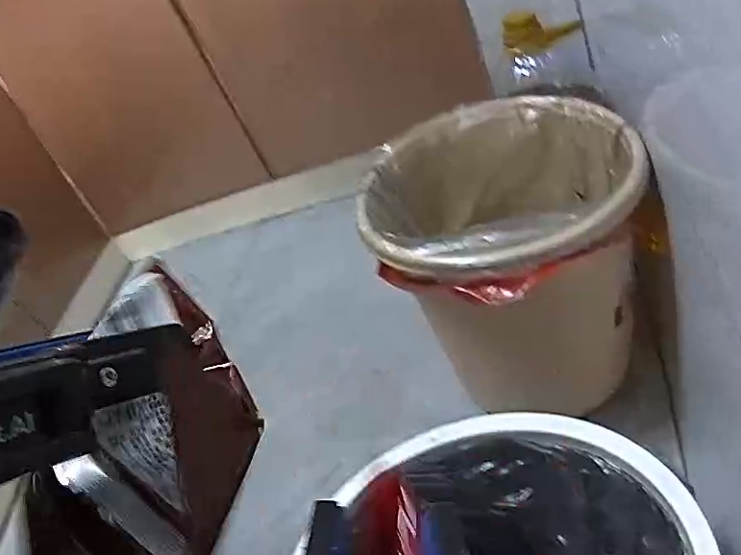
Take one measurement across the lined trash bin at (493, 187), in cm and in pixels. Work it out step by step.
Real span ≈ 24.1 cm
Opposite edges: (361, 235), (632, 265)
Span in pixels = √((632 − 361)² + (265 − 235)²) = 273 px
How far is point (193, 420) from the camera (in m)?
0.163
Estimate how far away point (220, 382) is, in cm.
17.7
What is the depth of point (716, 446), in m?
0.396
